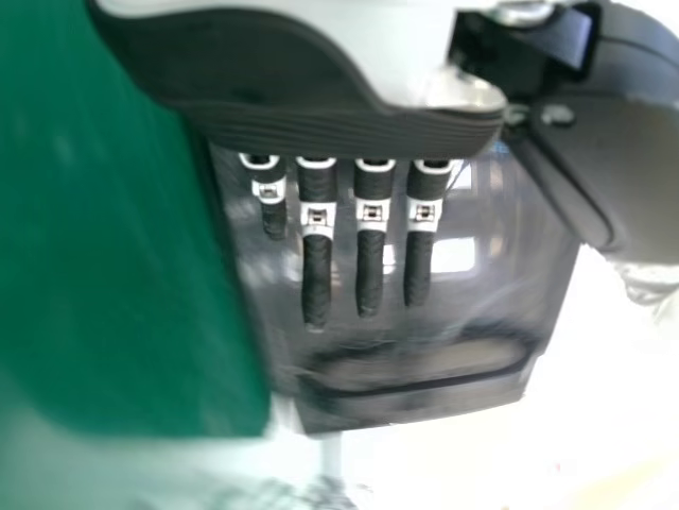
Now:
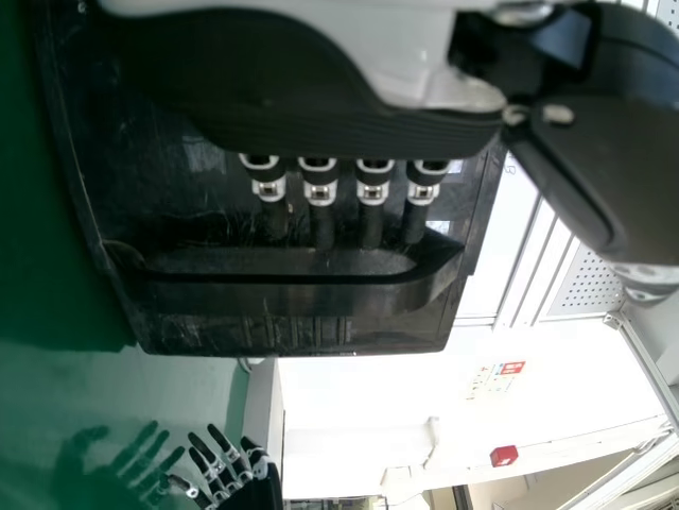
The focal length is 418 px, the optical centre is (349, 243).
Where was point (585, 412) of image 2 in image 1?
out of view
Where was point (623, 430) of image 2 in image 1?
out of view
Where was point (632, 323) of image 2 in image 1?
out of view
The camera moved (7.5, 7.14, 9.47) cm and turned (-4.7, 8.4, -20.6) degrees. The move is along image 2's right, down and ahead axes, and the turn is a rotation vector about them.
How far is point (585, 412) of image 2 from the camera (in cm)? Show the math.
Same point in image 1: out of view, so can't triangulate
Estimated depth: about 115.9 cm
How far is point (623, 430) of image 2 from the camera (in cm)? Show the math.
Same point in image 1: out of view, so can't triangulate
Estimated depth: about 128.8 cm
